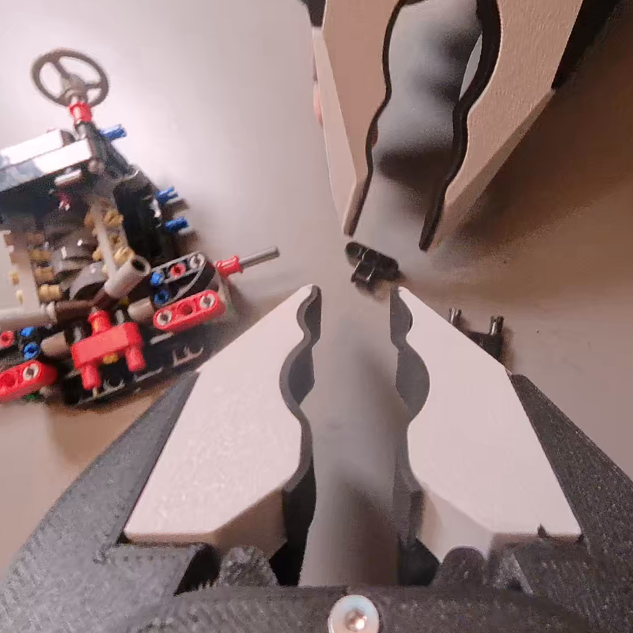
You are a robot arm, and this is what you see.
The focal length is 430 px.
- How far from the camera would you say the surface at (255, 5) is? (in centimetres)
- 22.3 centimetres
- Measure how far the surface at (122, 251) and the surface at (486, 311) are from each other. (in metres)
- 0.137 metres
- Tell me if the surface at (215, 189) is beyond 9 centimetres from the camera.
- Yep
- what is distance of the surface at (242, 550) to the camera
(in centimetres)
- 6.0 centimetres
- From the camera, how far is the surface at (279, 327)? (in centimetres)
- 11.2 centimetres
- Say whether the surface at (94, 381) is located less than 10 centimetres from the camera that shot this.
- Nope
